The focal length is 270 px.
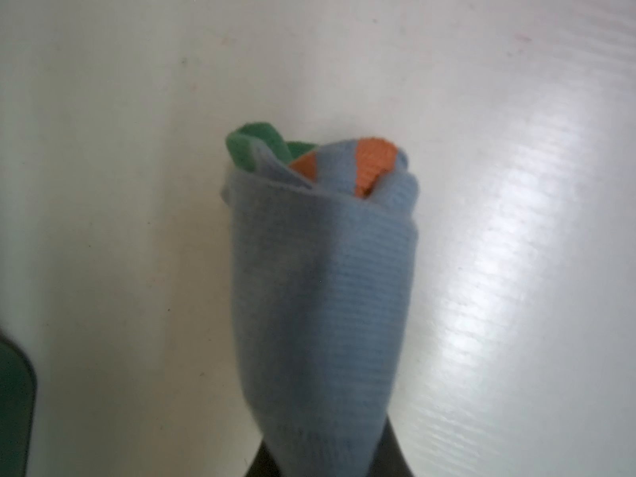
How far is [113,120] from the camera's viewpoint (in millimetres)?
122

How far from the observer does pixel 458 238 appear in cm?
9.4

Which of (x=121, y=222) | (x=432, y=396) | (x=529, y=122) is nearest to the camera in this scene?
(x=529, y=122)

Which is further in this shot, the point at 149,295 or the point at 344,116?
the point at 149,295

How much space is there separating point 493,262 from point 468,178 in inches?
1.17

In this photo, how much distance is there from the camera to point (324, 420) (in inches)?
2.47

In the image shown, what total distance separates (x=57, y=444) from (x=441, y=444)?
0.747 ft

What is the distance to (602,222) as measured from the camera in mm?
82

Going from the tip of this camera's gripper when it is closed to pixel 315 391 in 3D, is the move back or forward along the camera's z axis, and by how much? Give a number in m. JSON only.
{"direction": "back", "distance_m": 0.030}

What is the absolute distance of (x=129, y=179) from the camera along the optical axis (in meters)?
0.125

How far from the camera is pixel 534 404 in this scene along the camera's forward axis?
0.098m

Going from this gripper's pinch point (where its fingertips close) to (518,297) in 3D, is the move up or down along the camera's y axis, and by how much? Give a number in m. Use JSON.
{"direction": "up", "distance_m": 0.031}

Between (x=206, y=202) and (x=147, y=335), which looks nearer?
(x=206, y=202)

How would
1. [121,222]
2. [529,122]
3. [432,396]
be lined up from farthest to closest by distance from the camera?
[121,222], [432,396], [529,122]

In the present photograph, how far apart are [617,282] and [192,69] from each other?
0.559 ft

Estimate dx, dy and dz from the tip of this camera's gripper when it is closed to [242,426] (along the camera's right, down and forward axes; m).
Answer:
(-0.041, 0.038, 0.042)

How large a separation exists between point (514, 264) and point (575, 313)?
2.6 centimetres

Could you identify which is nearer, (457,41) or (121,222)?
(457,41)

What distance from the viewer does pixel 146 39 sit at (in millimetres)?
111

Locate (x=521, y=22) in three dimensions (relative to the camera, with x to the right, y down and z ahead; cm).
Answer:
(6.3, -6.2, 7.8)

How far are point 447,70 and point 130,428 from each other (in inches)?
8.80

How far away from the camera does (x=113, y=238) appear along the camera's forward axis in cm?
13.3

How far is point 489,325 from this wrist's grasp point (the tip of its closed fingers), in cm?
6.4

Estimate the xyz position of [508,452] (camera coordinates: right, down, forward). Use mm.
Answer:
(77, 81, 104)

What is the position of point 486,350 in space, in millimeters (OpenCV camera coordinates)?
(65, 40, 99)

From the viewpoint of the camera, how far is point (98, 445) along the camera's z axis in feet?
0.539

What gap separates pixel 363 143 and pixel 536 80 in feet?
0.187
